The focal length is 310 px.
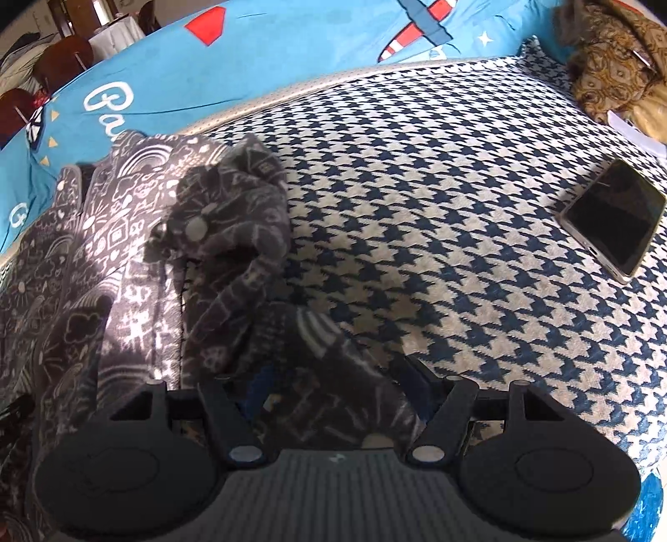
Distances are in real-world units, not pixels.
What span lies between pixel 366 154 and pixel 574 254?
0.195m

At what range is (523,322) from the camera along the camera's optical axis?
0.161 meters

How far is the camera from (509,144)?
0.243 metres

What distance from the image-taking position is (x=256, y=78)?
345mm

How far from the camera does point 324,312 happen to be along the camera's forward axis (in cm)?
19.3

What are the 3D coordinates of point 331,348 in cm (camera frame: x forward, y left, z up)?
(17.1, 0.3, -3.3)

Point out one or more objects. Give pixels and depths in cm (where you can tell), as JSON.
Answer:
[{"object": "brown patterned cloth", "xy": [613, 62]}, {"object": "grey cloth", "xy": [333, 375], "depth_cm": 16.3}, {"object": "smartphone", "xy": [613, 220]}, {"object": "seat", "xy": [458, 208], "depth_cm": 21.5}]

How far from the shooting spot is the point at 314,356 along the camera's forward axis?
0.559ft

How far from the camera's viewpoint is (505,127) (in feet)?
0.845

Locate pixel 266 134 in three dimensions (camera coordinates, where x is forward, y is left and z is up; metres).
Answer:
(0.312, 0.079, 0.175)

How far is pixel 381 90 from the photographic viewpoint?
0.327 metres

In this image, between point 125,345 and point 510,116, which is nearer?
point 125,345

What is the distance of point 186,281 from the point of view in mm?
221

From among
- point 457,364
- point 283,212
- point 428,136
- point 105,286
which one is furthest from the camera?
point 428,136

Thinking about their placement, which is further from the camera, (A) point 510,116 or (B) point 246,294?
(A) point 510,116

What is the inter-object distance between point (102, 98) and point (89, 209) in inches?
7.12

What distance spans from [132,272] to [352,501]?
220mm

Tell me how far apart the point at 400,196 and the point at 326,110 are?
17.3 centimetres
